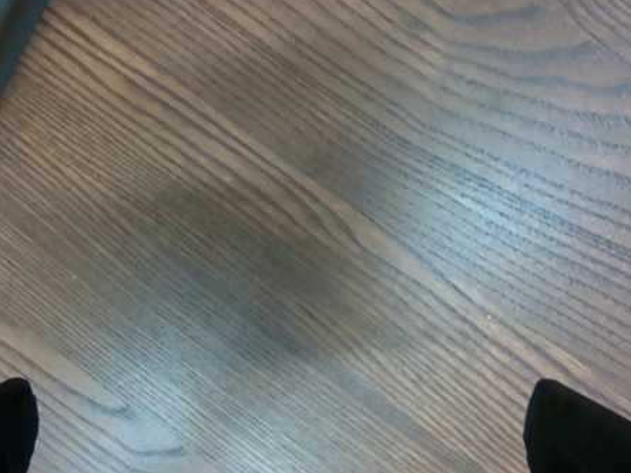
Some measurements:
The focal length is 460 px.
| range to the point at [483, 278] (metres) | 0.236 |
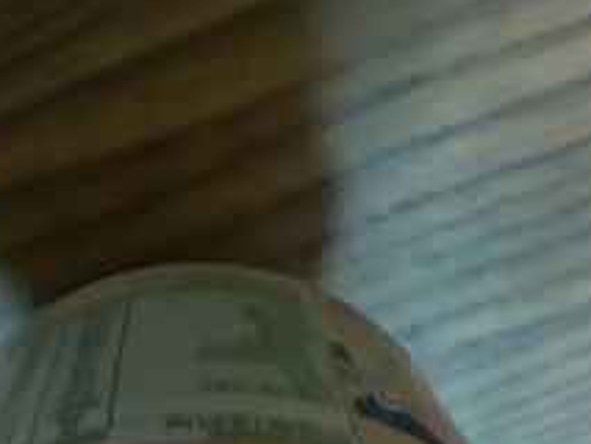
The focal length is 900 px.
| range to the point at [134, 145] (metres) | 0.123 |
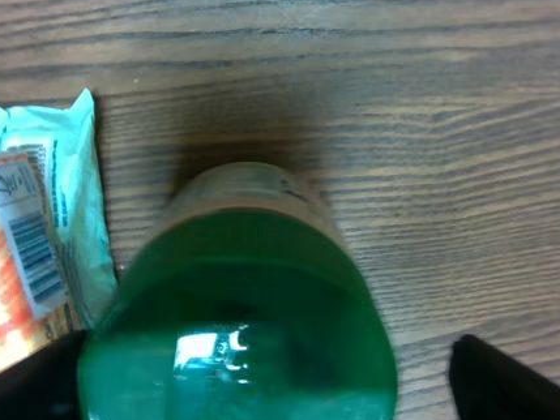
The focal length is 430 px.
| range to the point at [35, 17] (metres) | 0.138 |
